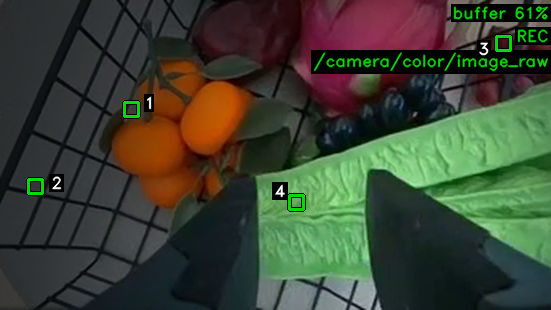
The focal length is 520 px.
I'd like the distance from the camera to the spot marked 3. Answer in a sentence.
Its depth is about 15.3 in.
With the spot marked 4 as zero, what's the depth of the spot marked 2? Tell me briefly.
Approximately 3.4 in.
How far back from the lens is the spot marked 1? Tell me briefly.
14.1 in from the camera.
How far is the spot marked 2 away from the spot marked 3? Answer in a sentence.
My estimate is 14.0 in.
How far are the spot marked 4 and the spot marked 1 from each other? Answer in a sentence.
It comes to 6.1 in.
